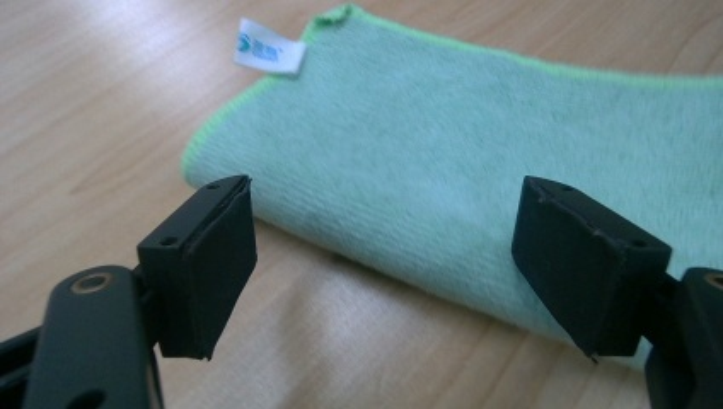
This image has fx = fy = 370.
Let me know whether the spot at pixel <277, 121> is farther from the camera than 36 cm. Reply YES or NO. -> NO.
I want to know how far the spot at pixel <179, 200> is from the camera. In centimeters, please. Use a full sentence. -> The range from the camera to the spot at pixel <179, 200> is 15.0 cm.
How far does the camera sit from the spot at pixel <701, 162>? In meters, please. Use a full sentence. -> The spot at pixel <701, 162> sits 0.128 m from the camera.
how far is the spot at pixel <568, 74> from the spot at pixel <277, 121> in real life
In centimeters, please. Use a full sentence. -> A string stretched from the spot at pixel <277, 121> to the spot at pixel <568, 74> would measure 13.0 cm.
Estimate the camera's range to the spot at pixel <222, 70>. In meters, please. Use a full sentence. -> In this image, the depth of the spot at pixel <222, 70> is roughly 0.186 m.
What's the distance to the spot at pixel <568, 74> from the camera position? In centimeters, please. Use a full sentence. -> The range from the camera to the spot at pixel <568, 74> is 16.3 cm.
